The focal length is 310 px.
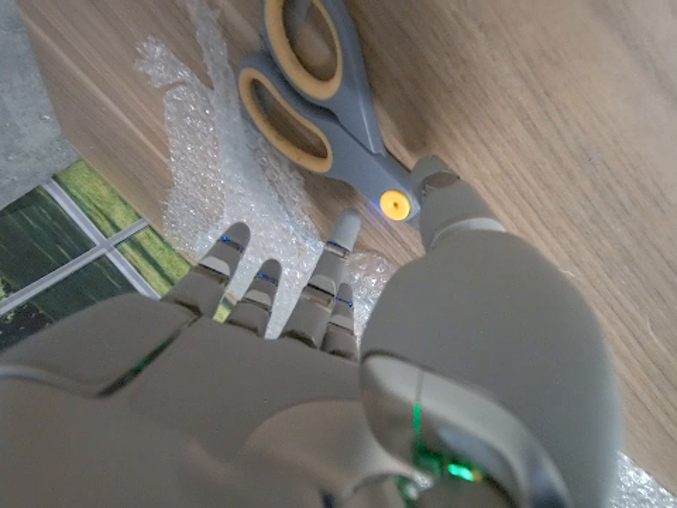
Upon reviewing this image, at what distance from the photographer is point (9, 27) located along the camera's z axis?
0.273 metres

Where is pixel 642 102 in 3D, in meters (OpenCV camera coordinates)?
(0.097, -0.044, 0.100)

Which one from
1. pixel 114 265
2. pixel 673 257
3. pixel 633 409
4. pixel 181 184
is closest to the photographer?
pixel 673 257

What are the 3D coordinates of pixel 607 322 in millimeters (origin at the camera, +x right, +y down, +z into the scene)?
(131, 31, 150)

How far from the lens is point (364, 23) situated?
130 mm

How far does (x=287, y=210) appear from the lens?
23.1cm

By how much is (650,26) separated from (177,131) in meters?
0.272

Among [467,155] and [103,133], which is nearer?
[467,155]

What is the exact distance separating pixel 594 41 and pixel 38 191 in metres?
0.534

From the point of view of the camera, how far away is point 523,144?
0.124 m

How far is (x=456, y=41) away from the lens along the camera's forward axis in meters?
0.117

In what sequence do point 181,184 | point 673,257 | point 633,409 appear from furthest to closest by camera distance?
point 181,184 > point 633,409 > point 673,257

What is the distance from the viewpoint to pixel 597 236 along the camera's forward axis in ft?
0.425

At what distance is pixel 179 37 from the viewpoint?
0.190 meters

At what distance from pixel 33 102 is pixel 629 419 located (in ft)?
1.859

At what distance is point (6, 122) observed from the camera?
1.094 ft

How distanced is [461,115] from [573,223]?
0.208ft

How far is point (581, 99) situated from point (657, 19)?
0.023 m

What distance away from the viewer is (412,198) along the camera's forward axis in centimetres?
15.4

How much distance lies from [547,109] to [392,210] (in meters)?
0.073

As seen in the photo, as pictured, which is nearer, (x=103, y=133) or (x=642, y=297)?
(x=642, y=297)

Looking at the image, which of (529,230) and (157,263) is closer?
(529,230)

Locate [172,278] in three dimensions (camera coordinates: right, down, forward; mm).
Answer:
(-224, 31, 426)
